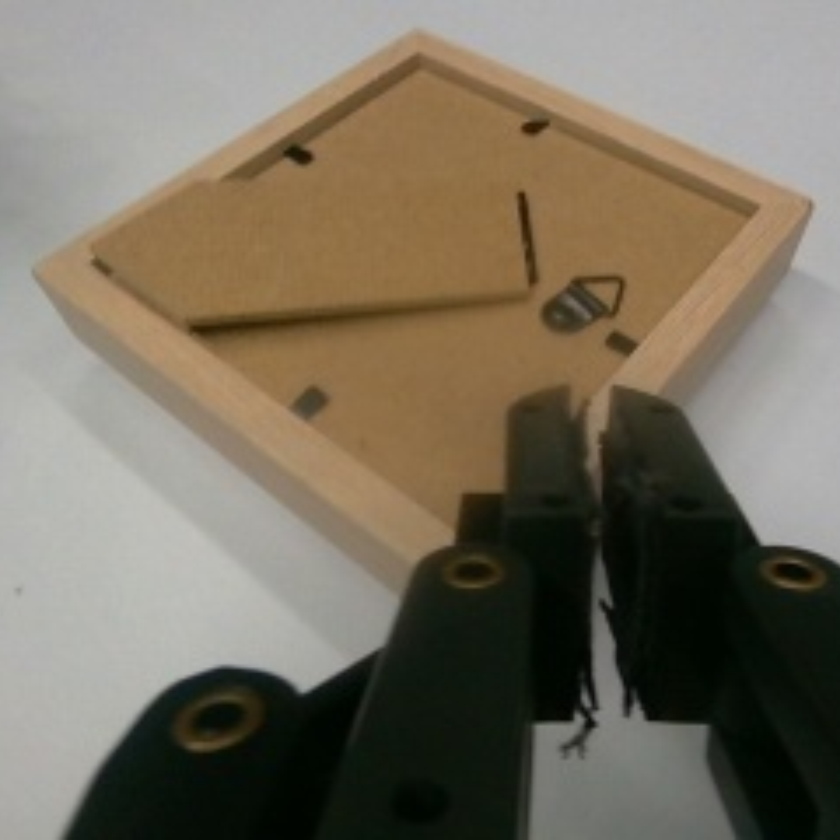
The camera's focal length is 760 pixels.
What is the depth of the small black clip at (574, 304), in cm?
15.4
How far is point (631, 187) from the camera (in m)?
0.177
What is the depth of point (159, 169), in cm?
22.4
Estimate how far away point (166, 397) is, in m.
0.155
